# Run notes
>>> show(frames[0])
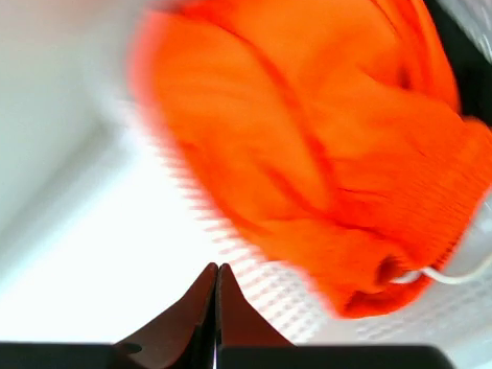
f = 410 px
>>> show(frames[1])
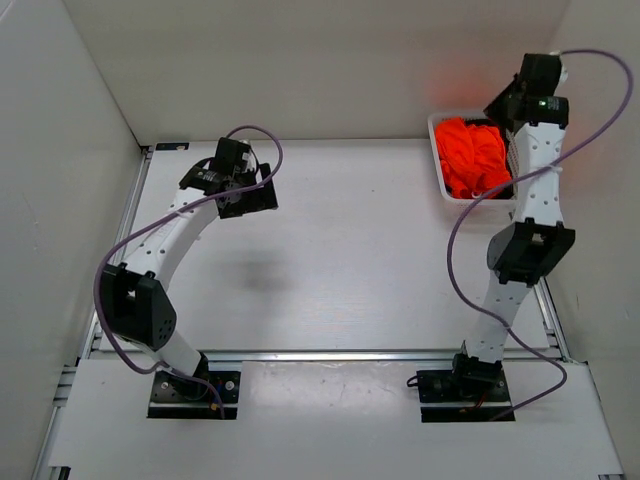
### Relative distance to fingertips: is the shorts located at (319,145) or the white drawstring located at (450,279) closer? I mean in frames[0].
the shorts

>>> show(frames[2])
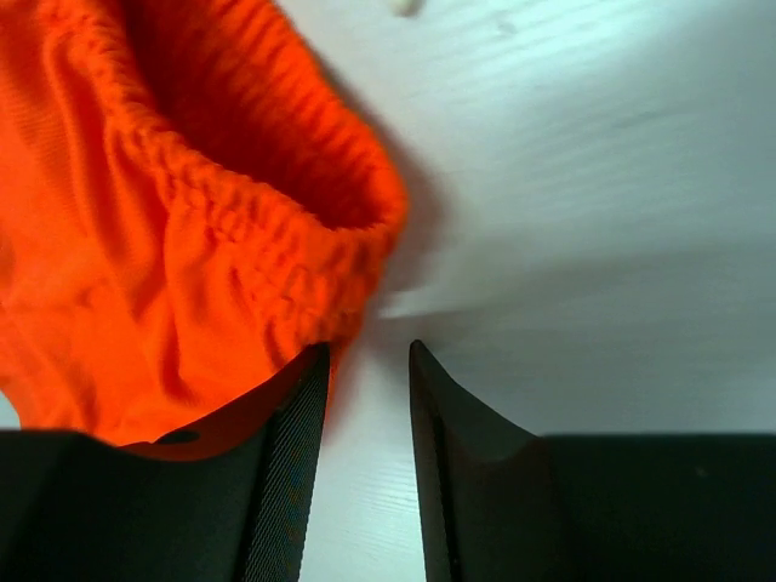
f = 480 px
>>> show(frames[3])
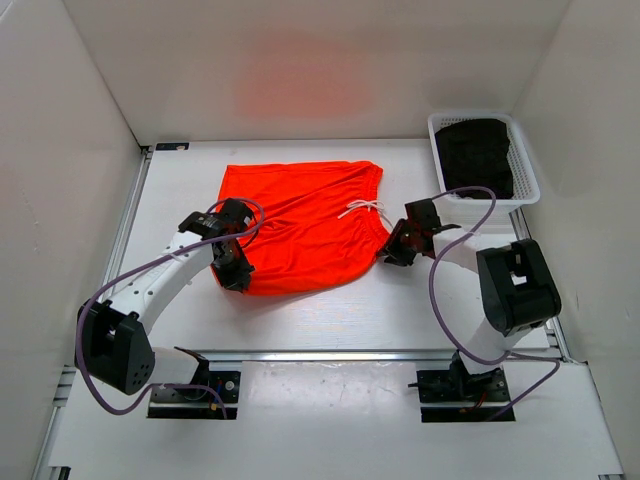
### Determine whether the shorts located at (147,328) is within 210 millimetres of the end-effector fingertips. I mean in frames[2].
yes

